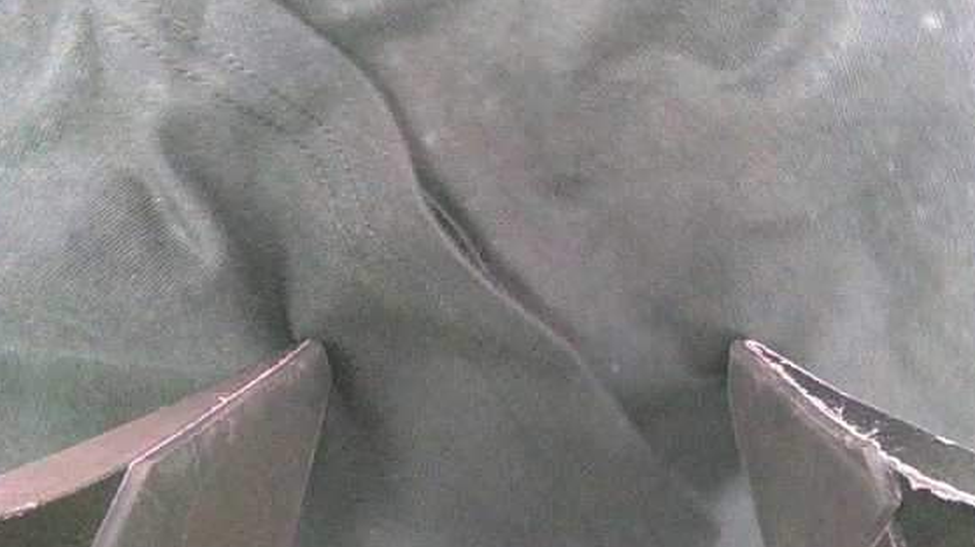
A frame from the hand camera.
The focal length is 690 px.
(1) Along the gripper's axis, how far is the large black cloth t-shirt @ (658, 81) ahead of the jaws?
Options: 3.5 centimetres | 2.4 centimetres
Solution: 3.5 centimetres
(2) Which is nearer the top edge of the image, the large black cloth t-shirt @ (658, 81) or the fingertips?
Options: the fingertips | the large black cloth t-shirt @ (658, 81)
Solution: the large black cloth t-shirt @ (658, 81)
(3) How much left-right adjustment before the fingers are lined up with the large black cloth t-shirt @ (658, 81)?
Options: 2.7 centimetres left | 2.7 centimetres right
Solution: 2.7 centimetres right
